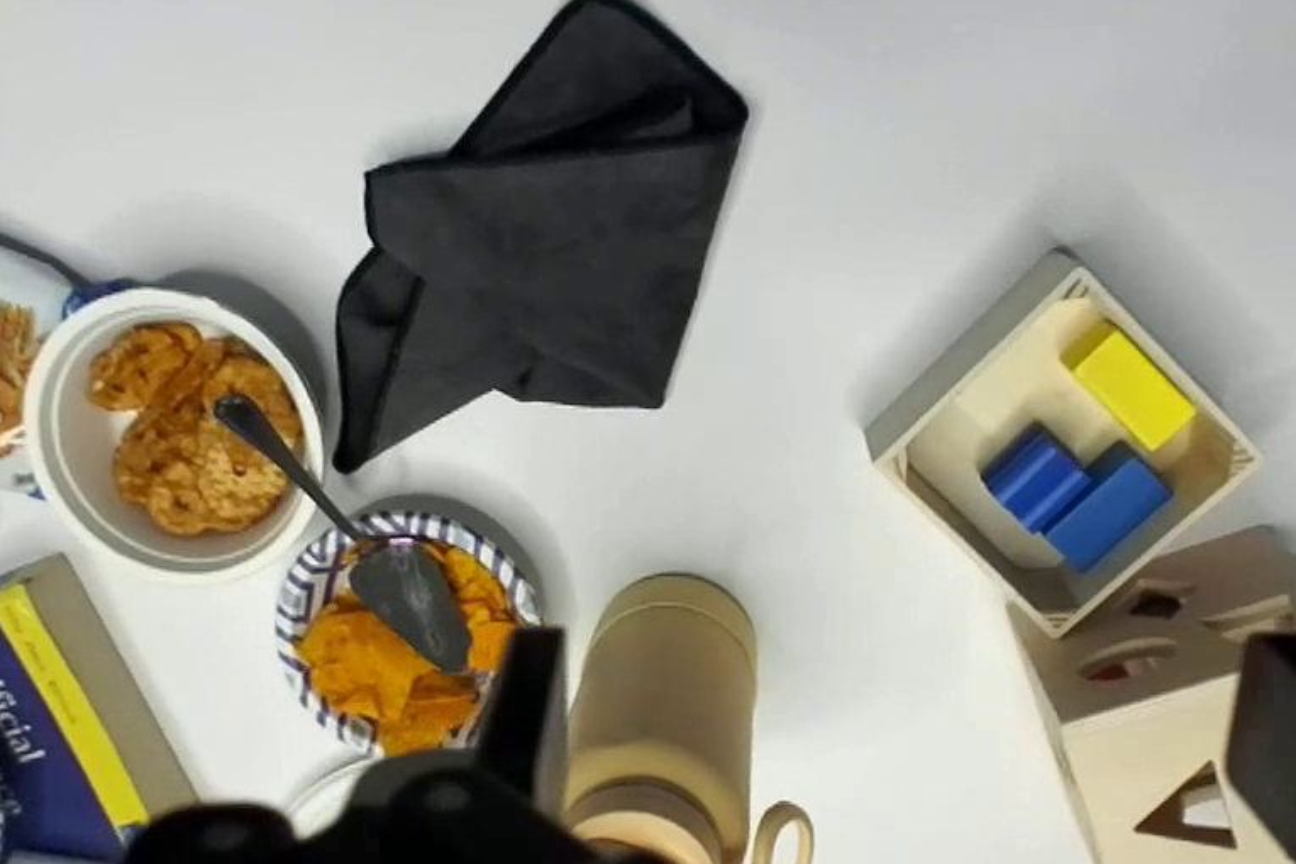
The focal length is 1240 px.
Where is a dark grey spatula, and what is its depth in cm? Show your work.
Position in the image: (398, 580)
Opposite edges: (218, 400), (468, 650)
Apparent size = √((468 − 218)² + (650 − 400)²) = 354 px
Physical size ≈ 18.6 cm
Distance = focal length × physical size / apparent size = 1240 × 18.6 / 354 = 65.2 cm
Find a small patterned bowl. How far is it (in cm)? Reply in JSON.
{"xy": [315, 580], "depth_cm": 67.4}
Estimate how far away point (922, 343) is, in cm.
64.3
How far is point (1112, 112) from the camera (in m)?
0.60
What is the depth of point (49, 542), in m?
0.71
